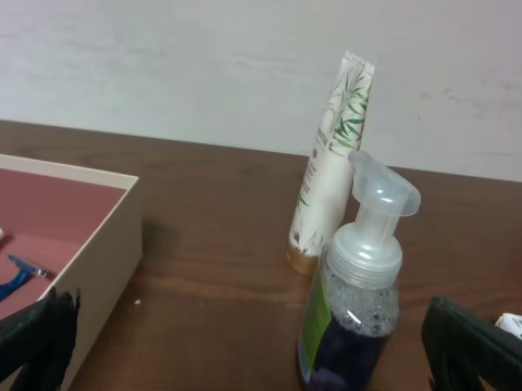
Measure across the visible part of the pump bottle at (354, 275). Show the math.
True size ~ 4.5 cm
Edges: (319, 266), (396, 286)
Apparent size = sqrt((396 - 319)**2 + (286 - 266)**2) = 80 px
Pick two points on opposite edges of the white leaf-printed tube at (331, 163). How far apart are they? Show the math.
True size ~ 20.5 cm
Edges: (303, 273), (359, 57)
Apparent size = sqrt((359 - 303)**2 + (273 - 57)**2) = 223 px
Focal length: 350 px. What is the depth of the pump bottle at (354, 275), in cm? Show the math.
Depth = focal length * true size / apparent size = 350 * 4.5 / 80 = 19.7 cm
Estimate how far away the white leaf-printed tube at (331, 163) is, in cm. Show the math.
Depth = focal length * true size / apparent size = 350 * 20.5 / 223 = 32.2 cm
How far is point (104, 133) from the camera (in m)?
0.601
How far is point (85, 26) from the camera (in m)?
0.518
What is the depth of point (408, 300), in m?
0.341
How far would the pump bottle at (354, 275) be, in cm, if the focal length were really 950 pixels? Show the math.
Depth = focal length * true size / apparent size = 950 * 4.5 / 80 = 53.4 cm
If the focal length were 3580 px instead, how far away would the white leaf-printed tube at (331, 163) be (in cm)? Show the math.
Depth = focal length * true size / apparent size = 3580 * 20.5 / 223 = 329.1 cm
